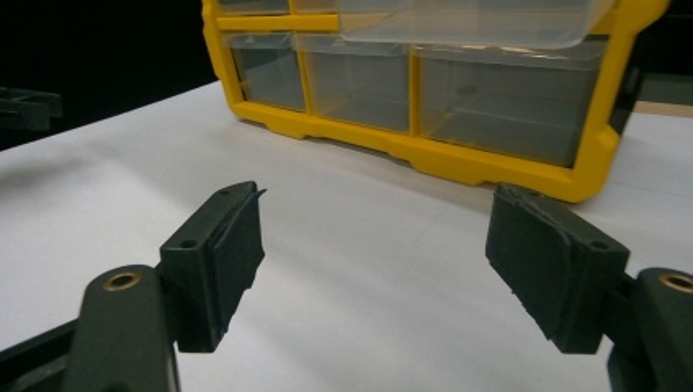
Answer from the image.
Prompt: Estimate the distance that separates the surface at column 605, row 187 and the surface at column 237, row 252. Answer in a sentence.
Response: The distance is about 276 millimeters.

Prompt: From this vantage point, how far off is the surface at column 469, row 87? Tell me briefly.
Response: About 250 millimeters from the camera.

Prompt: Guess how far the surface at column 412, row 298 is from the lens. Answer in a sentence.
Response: The surface at column 412, row 298 sits about 193 millimeters away.

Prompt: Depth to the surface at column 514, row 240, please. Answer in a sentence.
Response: The camera is 91 millimeters from the surface at column 514, row 240.

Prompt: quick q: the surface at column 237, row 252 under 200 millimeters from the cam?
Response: yes

